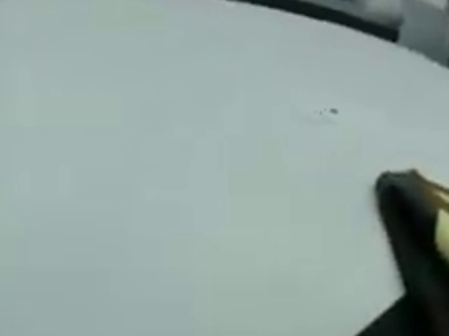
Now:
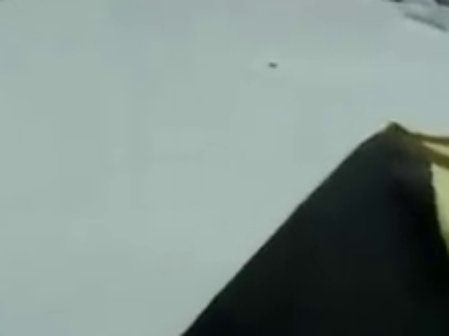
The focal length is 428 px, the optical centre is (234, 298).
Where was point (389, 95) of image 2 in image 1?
[419, 148]
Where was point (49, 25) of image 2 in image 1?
[128, 21]
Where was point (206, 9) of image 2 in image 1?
[274, 40]
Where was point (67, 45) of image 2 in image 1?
[144, 45]
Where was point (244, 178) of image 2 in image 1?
[285, 200]
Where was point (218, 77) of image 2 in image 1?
[276, 108]
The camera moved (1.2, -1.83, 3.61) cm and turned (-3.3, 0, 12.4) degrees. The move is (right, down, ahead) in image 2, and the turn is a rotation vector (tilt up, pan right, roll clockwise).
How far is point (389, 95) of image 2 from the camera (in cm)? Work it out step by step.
Match in image 1: (419, 148)
Lens distortion: too large to triangulate
Estimated depth ≈ 36.7 cm
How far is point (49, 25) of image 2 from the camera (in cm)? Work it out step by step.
Match in image 1: (128, 21)
Lens distortion: too large to triangulate
Estimated depth ≈ 45.1 cm
